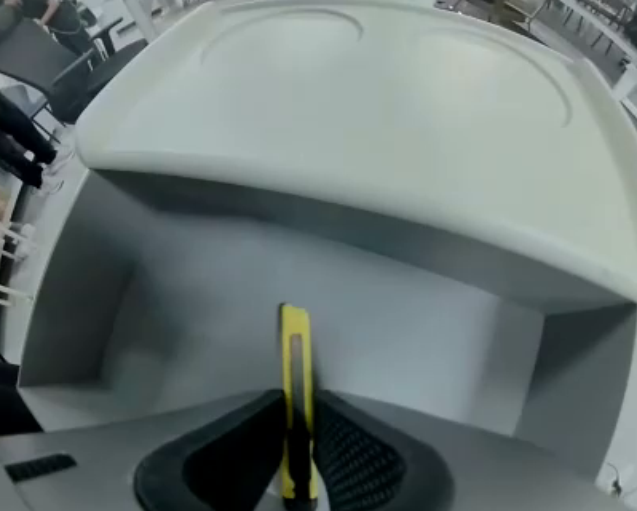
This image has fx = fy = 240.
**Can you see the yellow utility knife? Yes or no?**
Yes.

